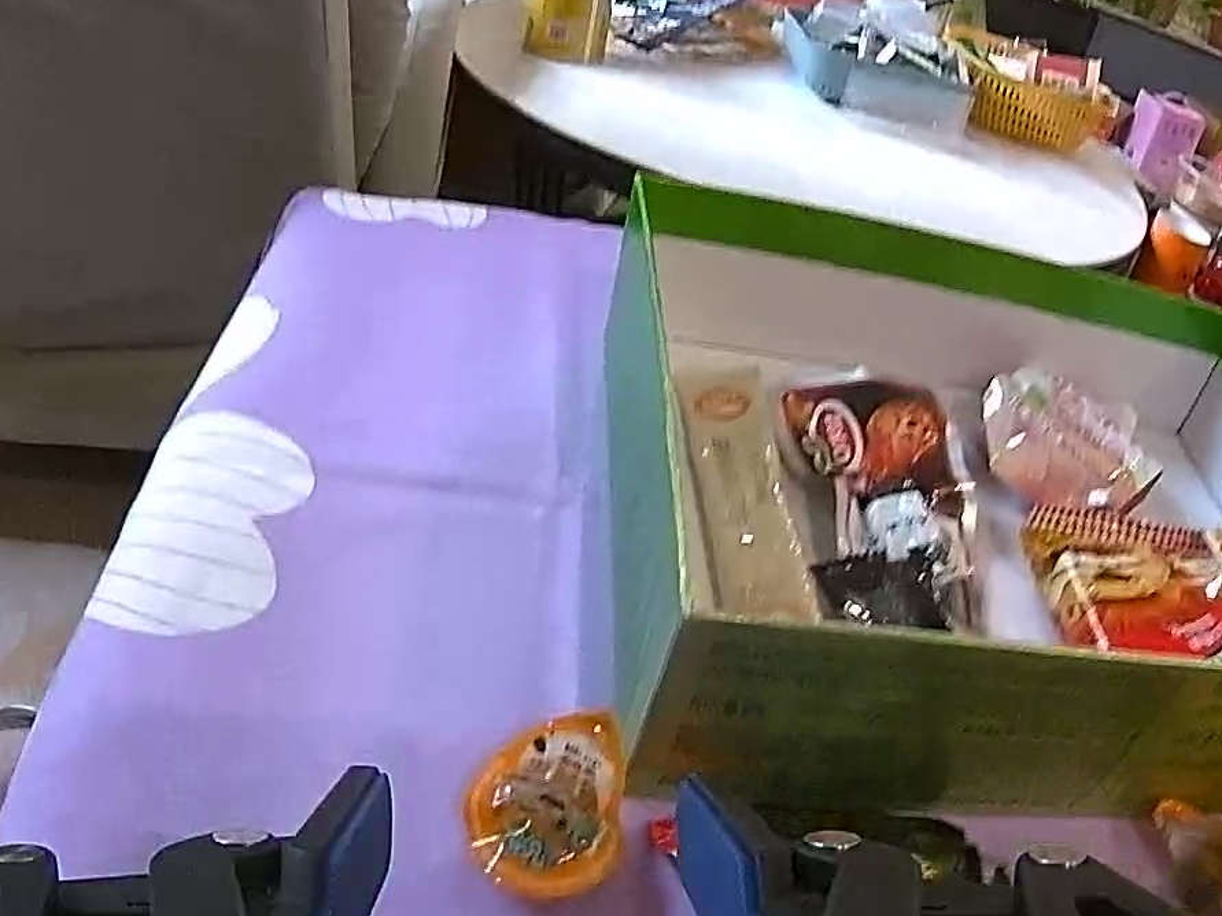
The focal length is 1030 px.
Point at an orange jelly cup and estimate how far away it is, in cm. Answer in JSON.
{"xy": [545, 805], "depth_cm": 22.6}
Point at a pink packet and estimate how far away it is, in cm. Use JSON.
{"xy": [1063, 439], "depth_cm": 33.0}
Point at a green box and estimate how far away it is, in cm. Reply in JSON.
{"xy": [1008, 720], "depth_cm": 21.9}
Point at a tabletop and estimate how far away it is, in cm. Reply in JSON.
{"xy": [377, 460], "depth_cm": 32.1}
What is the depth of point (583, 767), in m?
0.236
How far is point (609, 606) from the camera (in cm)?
29.0
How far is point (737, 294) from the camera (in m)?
0.369
